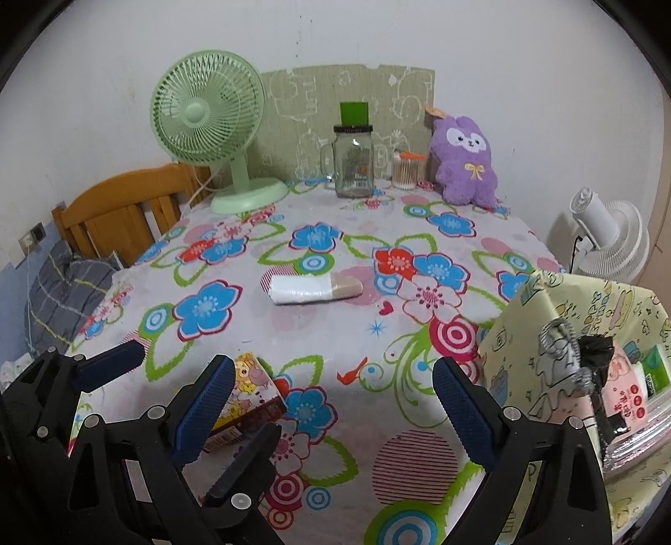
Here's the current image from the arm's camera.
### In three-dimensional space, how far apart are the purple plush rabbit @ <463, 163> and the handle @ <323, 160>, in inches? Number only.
12.6

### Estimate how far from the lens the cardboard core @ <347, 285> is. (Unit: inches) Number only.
9.9

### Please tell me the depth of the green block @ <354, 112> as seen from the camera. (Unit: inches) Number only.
14.9

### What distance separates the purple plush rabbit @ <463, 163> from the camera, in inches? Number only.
16.2

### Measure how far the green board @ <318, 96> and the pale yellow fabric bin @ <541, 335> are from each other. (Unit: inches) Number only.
23.4

